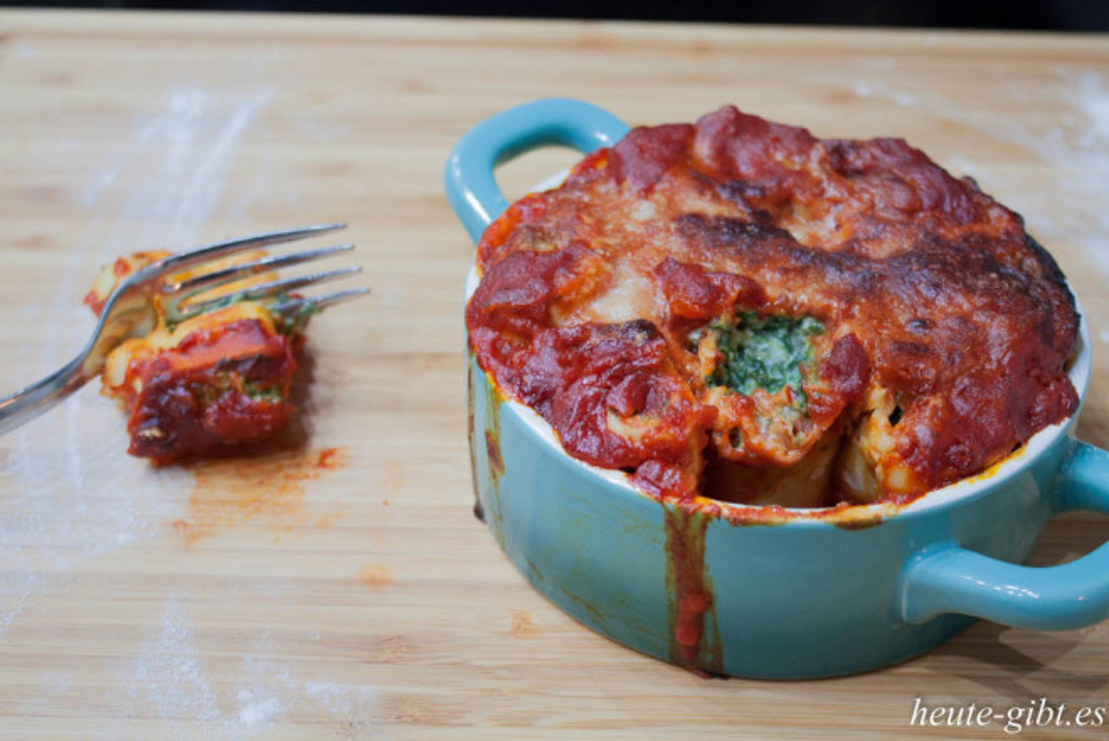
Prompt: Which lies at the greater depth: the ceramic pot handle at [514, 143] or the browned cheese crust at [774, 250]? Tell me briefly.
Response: I think the ceramic pot handle.

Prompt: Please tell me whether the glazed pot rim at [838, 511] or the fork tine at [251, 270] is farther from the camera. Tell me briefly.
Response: Looks like the fork tine.

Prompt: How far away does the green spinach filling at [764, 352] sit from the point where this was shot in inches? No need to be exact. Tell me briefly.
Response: The green spinach filling at [764, 352] sits about 16 in away.

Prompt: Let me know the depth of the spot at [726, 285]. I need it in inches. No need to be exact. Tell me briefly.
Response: 16 in.

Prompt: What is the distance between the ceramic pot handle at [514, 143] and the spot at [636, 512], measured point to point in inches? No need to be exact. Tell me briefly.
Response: Straight line: 5 in.

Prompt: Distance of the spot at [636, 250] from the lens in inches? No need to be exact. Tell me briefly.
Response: 17 in from the camera.

